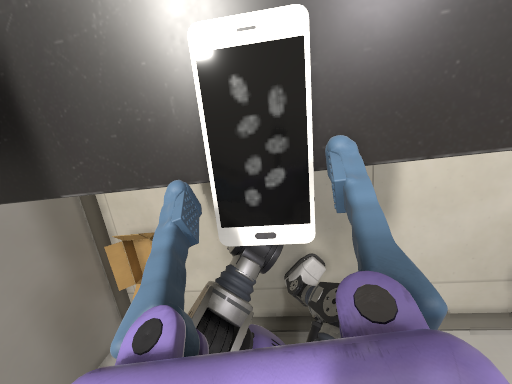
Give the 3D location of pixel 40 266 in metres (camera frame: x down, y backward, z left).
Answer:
(0.269, -0.733, 0.778)

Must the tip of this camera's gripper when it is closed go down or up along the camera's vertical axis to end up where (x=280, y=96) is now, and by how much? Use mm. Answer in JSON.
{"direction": "up", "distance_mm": 54}

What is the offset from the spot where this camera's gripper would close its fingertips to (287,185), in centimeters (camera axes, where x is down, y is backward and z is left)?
(0.5, -1.3, -2.2)

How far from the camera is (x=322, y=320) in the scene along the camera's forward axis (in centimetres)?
65.8

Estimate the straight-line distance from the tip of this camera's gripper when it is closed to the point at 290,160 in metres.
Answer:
0.028

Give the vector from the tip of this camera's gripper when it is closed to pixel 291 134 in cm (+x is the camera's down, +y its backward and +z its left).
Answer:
(-3.0, -0.4, -2.3)

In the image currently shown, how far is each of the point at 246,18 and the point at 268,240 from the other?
5.93 inches

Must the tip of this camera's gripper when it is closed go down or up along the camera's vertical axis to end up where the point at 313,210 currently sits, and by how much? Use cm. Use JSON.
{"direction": "down", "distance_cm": 2.3}

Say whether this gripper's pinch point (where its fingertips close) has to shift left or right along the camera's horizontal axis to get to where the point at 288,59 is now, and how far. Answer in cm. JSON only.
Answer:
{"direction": "right", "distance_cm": 2.0}

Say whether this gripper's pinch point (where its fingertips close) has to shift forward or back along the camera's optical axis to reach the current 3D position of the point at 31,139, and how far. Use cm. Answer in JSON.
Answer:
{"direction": "forward", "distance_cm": 2.8}

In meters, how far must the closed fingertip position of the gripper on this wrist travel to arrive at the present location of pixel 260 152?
0.021

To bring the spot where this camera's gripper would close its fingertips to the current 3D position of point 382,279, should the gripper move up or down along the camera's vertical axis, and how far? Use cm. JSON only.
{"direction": "down", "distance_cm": 3.2}

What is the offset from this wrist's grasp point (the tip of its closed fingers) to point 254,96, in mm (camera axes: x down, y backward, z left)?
(-54, 0, 2)

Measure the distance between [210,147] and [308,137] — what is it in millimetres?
70

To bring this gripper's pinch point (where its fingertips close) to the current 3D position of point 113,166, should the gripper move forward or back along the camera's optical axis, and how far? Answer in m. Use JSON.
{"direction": "forward", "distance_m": 0.027}

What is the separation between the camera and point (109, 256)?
92.1cm

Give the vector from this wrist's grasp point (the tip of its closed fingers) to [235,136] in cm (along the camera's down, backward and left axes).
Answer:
(-3.0, -0.8, 1.5)

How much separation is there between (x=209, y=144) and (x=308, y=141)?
70mm

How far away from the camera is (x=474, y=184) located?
78.8 cm

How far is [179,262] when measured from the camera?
0.315 ft
